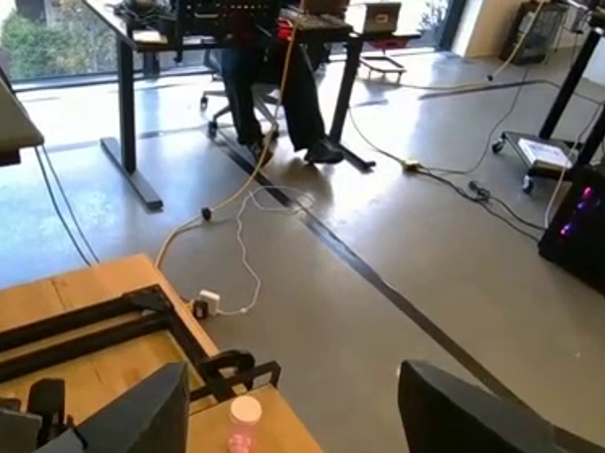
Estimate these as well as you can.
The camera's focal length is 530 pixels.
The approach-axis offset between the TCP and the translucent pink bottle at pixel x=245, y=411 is 0.283 m.
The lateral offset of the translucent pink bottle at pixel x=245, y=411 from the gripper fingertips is 0.018 m to the left.
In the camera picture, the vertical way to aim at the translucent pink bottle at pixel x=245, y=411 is down.
